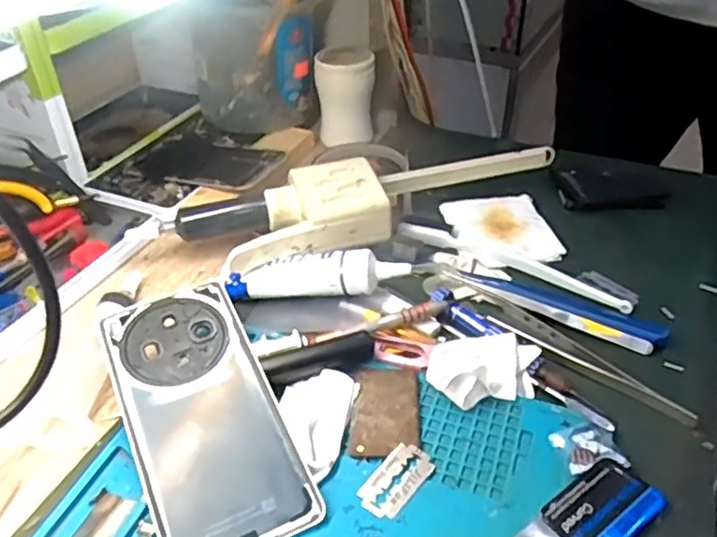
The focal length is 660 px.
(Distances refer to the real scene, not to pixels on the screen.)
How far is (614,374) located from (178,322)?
0.829ft

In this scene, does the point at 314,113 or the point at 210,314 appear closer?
the point at 210,314

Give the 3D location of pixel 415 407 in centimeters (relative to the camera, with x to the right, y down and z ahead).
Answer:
(3.1, 7.7, 36.2)

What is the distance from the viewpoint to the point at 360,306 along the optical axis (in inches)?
16.81

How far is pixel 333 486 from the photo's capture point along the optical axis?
0.33m

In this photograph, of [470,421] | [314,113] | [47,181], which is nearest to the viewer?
[470,421]

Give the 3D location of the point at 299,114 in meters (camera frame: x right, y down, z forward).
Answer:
(-0.056, -0.144, 0.615)

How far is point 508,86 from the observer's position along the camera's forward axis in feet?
3.98

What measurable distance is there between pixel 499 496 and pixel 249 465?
12.3 cm

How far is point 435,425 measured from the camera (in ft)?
1.17

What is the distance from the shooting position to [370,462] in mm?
336

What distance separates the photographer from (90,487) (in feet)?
1.07

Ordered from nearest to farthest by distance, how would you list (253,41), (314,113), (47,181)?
(47,181) < (253,41) < (314,113)

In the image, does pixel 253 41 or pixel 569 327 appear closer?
pixel 569 327

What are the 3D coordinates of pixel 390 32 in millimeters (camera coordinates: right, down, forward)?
(27, -199, 554)

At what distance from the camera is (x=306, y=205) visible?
0.46m

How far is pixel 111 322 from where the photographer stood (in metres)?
0.38

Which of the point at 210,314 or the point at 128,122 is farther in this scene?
the point at 128,122

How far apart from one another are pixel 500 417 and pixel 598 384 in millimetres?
65

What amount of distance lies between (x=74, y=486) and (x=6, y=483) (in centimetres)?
3.9

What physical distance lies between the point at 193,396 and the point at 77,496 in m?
0.07

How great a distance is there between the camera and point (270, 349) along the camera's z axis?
0.38 metres

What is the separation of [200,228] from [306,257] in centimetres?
8.8
